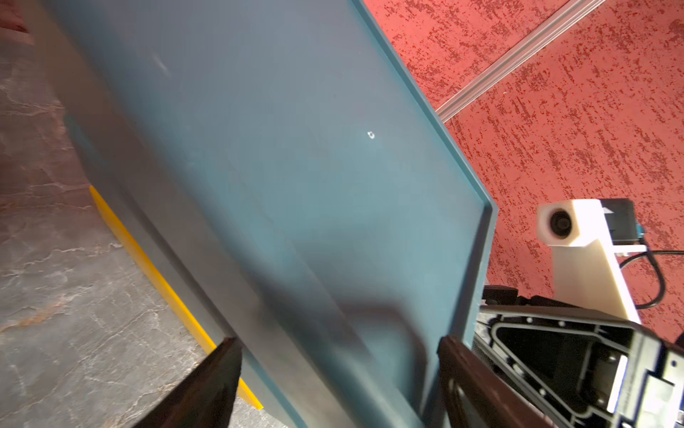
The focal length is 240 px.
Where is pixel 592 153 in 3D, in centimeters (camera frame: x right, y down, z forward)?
(53.7, -11.7, 50.7)

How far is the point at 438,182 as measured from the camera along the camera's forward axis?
16.1 centimetres

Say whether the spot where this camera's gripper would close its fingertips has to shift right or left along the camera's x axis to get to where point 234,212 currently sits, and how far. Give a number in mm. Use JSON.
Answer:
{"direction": "left", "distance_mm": 30}

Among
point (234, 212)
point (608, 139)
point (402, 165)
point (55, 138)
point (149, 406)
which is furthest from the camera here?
point (608, 139)

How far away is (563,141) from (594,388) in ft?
1.977

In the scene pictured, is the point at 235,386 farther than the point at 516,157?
No

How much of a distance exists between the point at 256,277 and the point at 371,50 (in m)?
0.170

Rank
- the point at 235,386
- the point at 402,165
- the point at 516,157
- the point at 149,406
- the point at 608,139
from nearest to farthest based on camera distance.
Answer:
the point at 235,386, the point at 402,165, the point at 149,406, the point at 608,139, the point at 516,157

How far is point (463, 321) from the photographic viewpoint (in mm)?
118

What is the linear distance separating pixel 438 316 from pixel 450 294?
17 mm

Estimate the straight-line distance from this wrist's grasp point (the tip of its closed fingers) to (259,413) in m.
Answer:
0.218

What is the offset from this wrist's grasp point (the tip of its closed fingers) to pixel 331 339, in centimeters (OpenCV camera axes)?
(-0.3, -1.6, -2.5)

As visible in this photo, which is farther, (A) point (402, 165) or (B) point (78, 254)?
(B) point (78, 254)

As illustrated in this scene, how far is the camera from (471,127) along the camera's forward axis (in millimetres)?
680

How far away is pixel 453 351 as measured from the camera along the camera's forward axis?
8.3 cm

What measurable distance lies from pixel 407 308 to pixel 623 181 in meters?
0.666

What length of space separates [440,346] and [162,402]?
0.092 meters

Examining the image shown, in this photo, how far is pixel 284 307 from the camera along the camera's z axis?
0.068 metres

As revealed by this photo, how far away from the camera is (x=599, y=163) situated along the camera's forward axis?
501 mm

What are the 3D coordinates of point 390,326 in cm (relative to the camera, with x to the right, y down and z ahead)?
(2.0, 4.2, 9.5)

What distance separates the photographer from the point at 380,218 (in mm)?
112

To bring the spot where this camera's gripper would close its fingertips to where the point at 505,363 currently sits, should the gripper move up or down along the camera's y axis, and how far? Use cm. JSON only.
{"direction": "down", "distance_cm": 2.9}

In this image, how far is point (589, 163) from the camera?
1.684ft

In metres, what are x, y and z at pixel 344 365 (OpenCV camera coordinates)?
(0.002, 0.041, 0.070)

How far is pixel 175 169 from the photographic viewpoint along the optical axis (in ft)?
0.214

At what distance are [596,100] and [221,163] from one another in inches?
29.06

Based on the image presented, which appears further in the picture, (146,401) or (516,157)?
(516,157)
